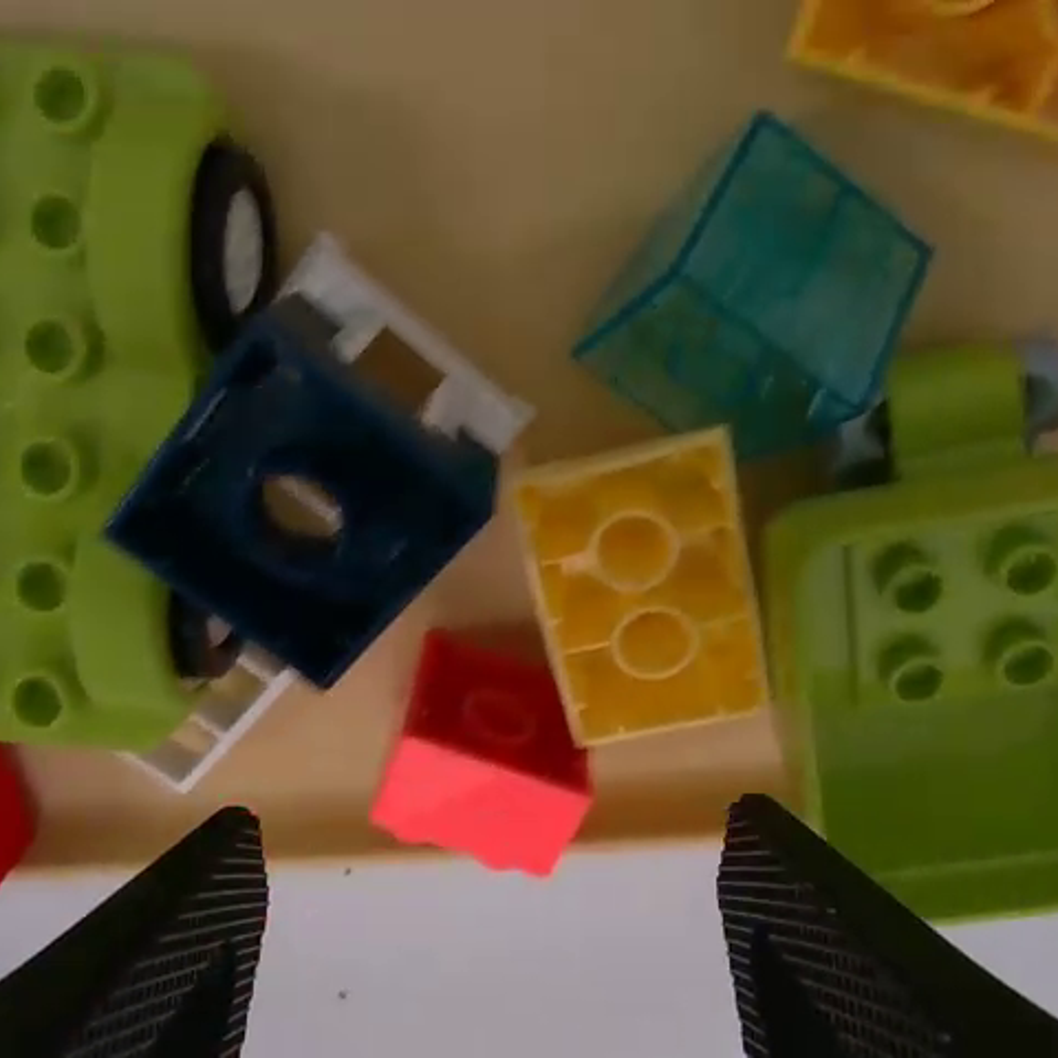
How wide does the red block @ <486, 761> measure? Round it.

0.03 metres

How far does the small yellow two-stud block @ <644, 585> sit from the shallow wooden tray @ <430, 111>? Round it.

0.08 metres

Can I get the width of the small yellow two-stud block @ <644, 585>? Round it.

0.03 metres

